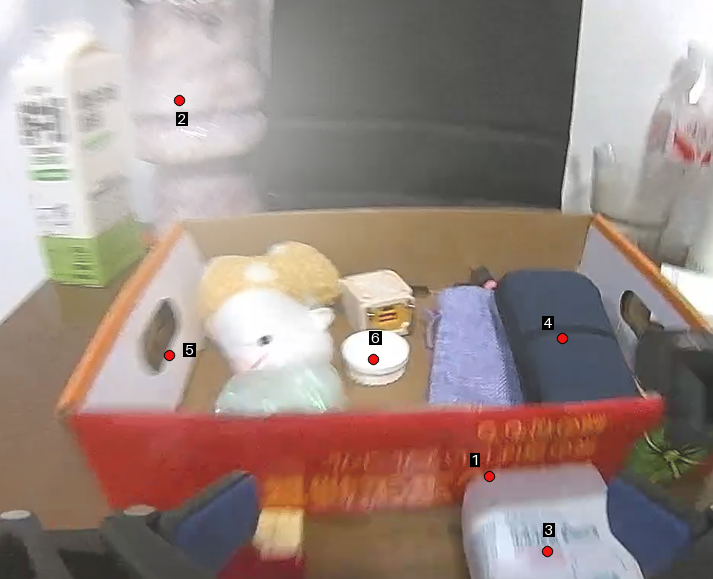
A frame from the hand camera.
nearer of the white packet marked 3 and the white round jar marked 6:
white packet
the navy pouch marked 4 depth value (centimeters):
31.4
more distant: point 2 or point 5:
point 2
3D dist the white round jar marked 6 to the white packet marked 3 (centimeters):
18.0
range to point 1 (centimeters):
22.7
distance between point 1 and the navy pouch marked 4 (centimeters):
11.9
